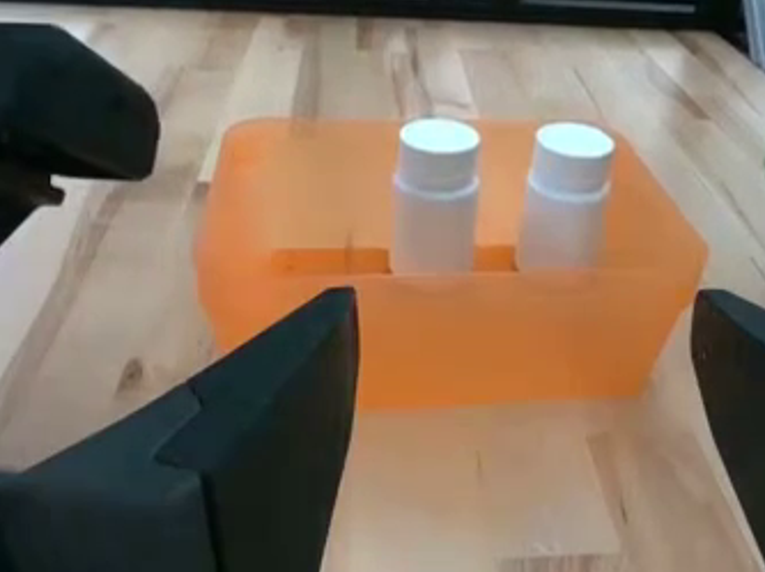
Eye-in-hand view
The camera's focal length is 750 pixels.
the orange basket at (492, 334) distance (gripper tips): 16 centimetres
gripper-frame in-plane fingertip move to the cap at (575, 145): 4 centimetres right, then 4 centimetres down
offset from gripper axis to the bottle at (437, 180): 2 centimetres left, then 5 centimetres down
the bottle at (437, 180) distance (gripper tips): 20 centimetres
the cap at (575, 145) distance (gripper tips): 22 centimetres
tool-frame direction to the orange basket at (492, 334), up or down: down
